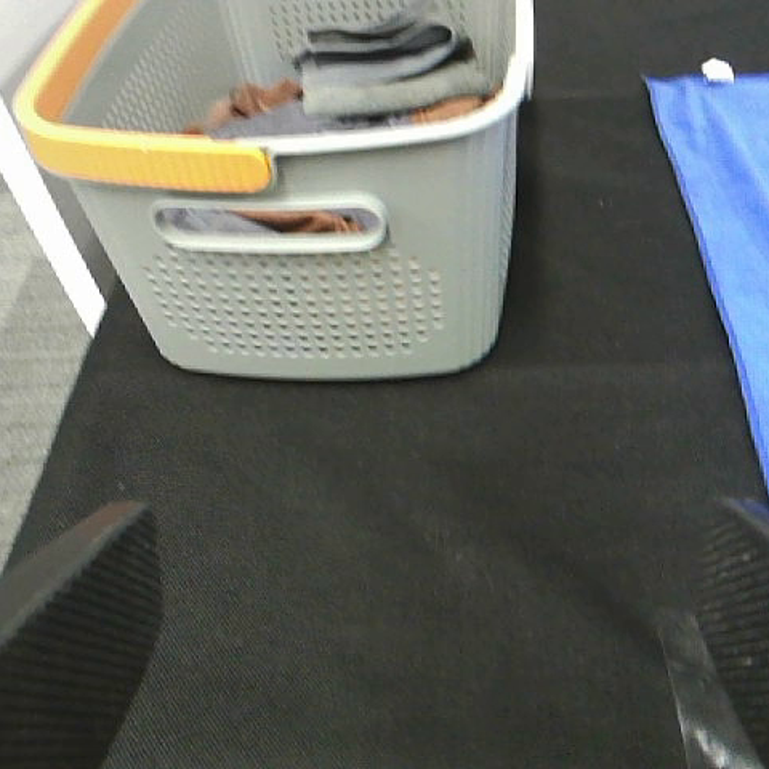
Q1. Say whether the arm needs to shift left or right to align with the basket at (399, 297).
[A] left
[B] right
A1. A

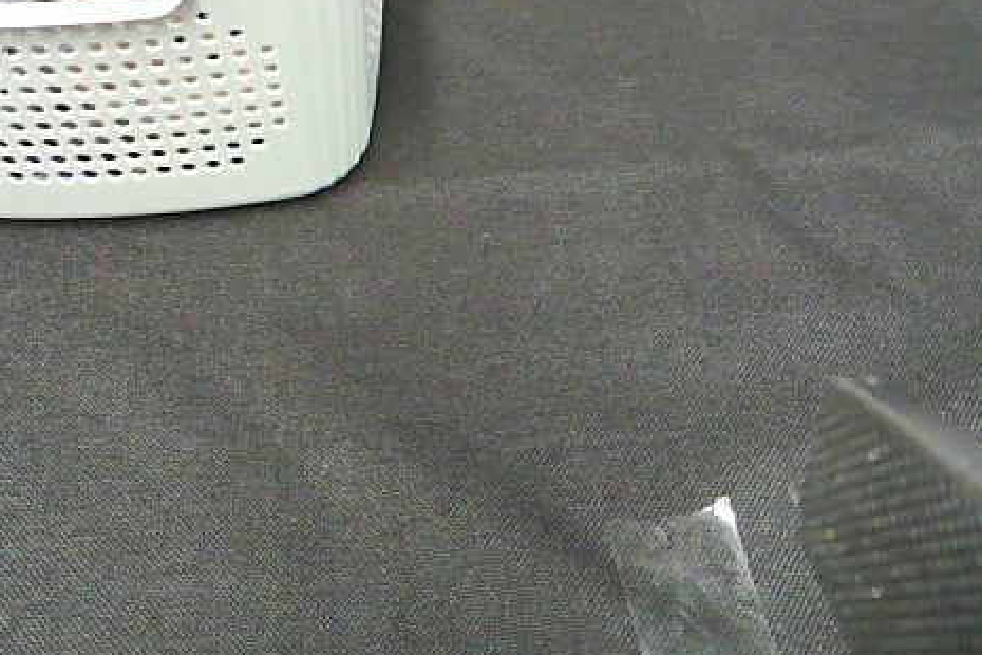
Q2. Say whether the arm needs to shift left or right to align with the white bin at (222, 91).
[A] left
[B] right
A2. A

